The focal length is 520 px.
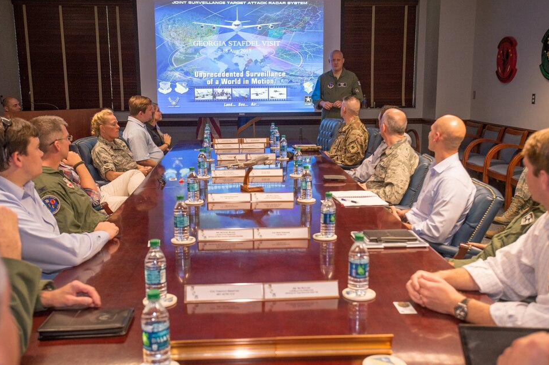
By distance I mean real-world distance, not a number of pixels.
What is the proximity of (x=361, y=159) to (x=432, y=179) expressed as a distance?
2410 millimetres

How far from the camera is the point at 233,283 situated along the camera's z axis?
1.64 metres

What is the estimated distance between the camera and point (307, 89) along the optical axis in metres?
7.74

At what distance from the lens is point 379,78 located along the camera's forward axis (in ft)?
28.7

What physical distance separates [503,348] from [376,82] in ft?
26.3

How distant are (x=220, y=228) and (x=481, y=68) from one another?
6807 millimetres

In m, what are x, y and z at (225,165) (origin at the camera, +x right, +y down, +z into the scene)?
(-0.38, -0.14, 4.05)

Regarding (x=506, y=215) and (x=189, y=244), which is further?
(x=506, y=215)

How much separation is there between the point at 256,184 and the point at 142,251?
55.6 inches

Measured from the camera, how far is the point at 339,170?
4.00m

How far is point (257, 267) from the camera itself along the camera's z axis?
182cm

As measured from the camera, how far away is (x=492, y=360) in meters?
1.07

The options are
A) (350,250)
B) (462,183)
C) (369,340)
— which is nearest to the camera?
(369,340)

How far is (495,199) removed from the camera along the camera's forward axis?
2.50 m

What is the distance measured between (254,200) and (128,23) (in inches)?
259

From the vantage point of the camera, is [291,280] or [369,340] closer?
[369,340]

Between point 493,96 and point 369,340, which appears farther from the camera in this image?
point 493,96

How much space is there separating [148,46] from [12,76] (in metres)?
2.45

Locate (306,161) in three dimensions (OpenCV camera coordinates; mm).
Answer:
(281, -188, 4532)

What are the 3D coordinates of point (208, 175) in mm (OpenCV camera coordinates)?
(-485, -55, 3783)

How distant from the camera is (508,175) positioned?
17.4ft

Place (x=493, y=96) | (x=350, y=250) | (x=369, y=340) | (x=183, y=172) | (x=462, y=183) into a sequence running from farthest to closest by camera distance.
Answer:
(x=493, y=96) > (x=183, y=172) > (x=462, y=183) > (x=350, y=250) > (x=369, y=340)

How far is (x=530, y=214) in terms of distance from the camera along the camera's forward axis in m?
2.12
